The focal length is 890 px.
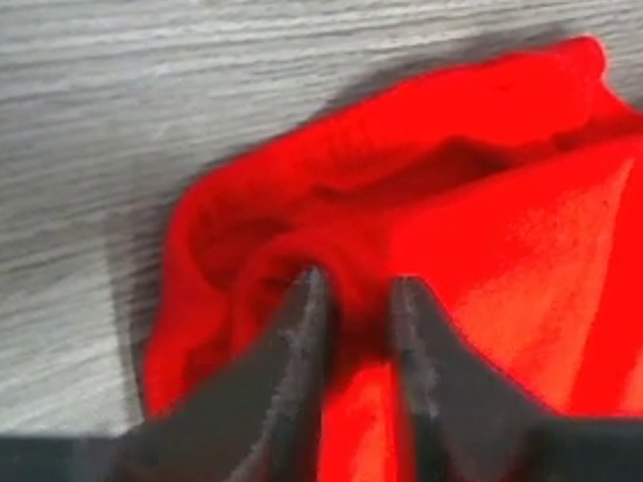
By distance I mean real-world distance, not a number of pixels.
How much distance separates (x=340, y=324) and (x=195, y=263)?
3.0 centimetres

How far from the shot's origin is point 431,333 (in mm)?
111

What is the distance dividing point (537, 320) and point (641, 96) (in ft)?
0.309

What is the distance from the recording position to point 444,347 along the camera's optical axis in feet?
0.348

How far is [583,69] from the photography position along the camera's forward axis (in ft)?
0.703

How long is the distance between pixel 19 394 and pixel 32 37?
2.38 inches

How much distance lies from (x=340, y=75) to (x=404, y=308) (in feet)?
0.241

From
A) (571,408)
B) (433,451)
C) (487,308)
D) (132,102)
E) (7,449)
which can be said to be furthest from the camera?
(571,408)

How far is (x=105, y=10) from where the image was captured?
0.148 meters

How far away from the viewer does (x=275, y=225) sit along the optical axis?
17.0 cm

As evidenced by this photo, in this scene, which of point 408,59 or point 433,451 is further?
point 408,59

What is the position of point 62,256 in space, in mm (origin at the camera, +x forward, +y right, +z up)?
(155, -44, -2)

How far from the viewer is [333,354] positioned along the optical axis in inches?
5.94

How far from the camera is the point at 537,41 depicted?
8.48 inches

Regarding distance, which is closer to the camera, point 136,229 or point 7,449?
point 7,449

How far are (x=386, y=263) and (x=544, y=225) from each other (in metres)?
0.043

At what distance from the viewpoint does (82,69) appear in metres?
0.148

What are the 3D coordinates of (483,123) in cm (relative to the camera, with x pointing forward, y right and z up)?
(19.5, 3.6, 2.6)

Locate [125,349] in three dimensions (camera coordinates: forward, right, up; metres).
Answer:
(0.167, -0.035, -0.020)

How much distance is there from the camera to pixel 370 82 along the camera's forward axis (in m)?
0.186

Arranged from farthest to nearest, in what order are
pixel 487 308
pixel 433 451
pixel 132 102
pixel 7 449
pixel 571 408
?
pixel 571 408
pixel 487 308
pixel 132 102
pixel 433 451
pixel 7 449

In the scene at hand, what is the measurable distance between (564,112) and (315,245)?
8.7cm

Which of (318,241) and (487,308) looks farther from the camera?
(487,308)
